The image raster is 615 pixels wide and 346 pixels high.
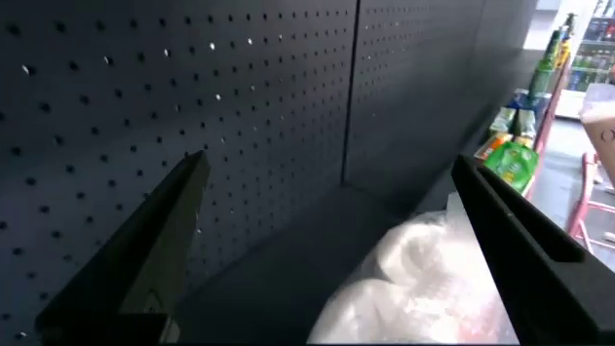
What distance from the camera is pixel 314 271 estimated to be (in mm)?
430

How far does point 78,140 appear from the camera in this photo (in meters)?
0.259

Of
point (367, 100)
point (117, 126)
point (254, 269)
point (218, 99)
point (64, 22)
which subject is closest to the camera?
point (64, 22)

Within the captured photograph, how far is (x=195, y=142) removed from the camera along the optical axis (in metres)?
0.343

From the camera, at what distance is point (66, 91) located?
0.796 ft

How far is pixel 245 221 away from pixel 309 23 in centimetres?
27.7

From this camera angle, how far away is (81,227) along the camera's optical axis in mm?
278

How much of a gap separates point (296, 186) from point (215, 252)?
167 mm

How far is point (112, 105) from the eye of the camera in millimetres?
271

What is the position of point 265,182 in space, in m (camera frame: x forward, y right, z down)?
(0.452, -0.058, 0.015)

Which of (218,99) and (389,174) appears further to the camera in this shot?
(389,174)

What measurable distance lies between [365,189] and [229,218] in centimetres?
30.1

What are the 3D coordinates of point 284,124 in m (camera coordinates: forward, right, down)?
(0.449, -0.032, -0.067)

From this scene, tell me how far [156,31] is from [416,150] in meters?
0.598

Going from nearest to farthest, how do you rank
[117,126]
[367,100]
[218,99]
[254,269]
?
[117,126] < [218,99] < [254,269] < [367,100]

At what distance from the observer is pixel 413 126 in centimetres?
79.1

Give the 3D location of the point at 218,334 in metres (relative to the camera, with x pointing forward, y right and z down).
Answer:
(0.347, -0.097, 0.179)

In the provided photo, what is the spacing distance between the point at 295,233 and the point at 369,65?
0.324 m

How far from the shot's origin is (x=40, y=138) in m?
0.239

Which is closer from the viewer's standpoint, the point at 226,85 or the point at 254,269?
the point at 226,85

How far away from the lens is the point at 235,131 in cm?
38.4

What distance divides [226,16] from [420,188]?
472 millimetres

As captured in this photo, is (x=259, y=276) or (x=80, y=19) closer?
(x=80, y=19)
